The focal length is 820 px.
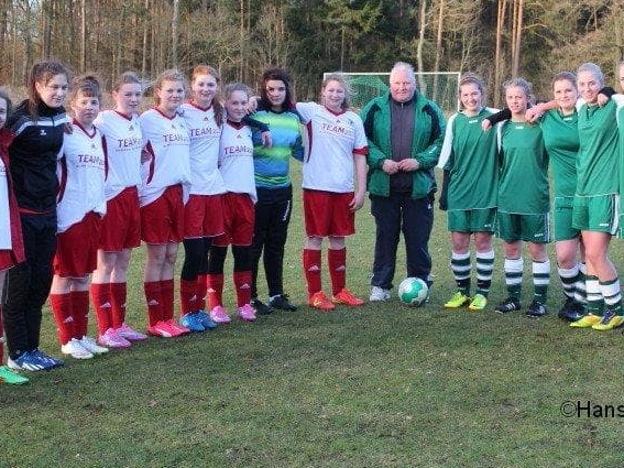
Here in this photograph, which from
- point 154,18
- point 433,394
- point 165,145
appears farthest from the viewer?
point 154,18

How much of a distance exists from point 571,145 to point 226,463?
386 centimetres

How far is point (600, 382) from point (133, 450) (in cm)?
277

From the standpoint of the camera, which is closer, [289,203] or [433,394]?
[433,394]

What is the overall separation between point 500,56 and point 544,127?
127 feet

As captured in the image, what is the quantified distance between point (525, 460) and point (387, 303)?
3.45m

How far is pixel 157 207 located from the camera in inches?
239

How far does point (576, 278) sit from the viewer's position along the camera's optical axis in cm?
664

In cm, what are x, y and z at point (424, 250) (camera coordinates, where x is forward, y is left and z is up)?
(728, -99, -15)

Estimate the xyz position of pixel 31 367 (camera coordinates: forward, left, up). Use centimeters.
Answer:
(533, 179, -85)

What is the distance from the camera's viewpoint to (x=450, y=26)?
136 feet

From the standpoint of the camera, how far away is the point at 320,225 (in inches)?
280

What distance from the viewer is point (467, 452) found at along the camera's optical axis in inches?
156

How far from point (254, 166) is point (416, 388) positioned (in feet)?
8.60

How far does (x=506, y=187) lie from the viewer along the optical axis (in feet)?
22.0

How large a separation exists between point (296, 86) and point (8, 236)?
38743mm

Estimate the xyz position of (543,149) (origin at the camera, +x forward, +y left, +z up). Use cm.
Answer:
(666, -189, 69)

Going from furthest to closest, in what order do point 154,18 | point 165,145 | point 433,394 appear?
1. point 154,18
2. point 165,145
3. point 433,394

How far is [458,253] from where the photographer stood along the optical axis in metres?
7.12

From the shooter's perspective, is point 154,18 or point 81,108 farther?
point 154,18

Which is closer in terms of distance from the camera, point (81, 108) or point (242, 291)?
point (81, 108)

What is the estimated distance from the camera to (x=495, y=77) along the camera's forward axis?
1705 inches

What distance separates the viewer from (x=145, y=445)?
162 inches
